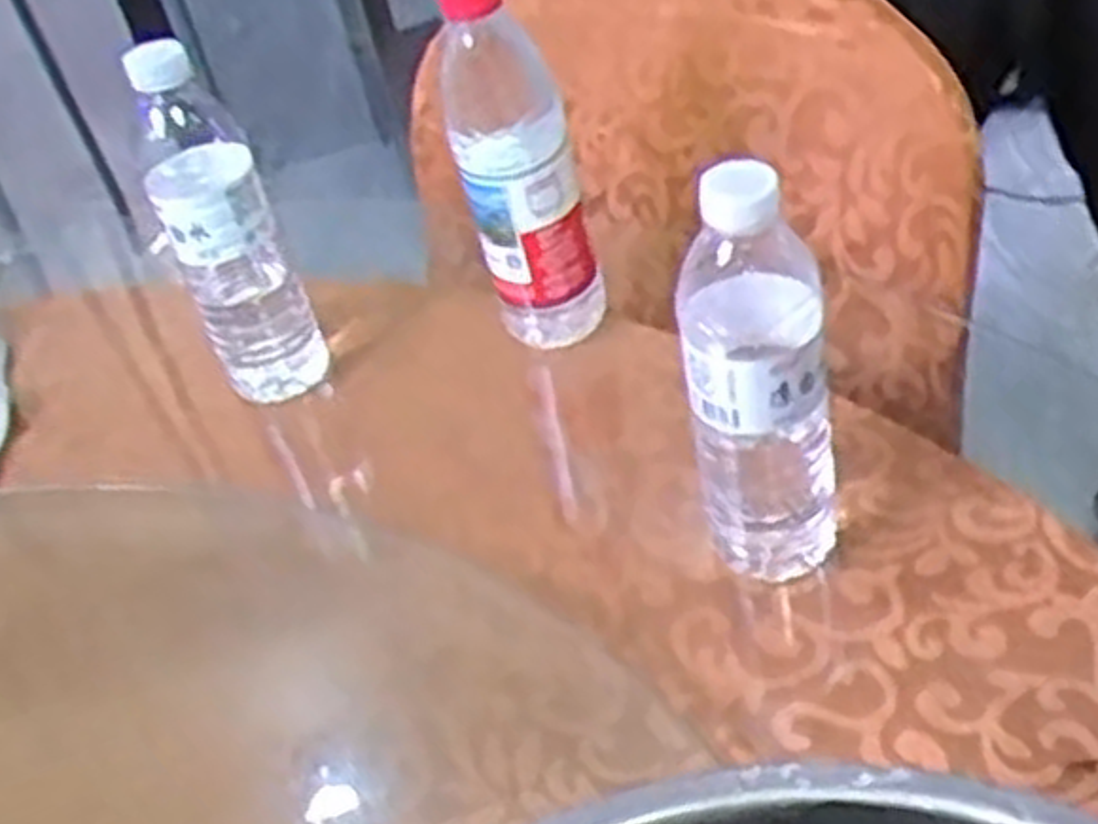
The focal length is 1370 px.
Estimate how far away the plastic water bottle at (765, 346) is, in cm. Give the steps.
Edges: (738, 159), (771, 584)
Actual size ≈ 19.3 cm
Apparent size = sqrt((771 - 738)^2 + (584 - 159)^2) = 426 px
Depth = focal length * actual size / apparent size = 1370 * 19.3 / 426 = 62.1 cm
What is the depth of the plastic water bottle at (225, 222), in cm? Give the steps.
Edges: (144, 43), (285, 402)
Actual size ≈ 21.9 cm
Apparent size = sqrt((285 - 144)^2 + (402 - 43)^2) = 386 px
Depth = focal length * actual size / apparent size = 1370 * 21.9 / 386 = 77.7 cm
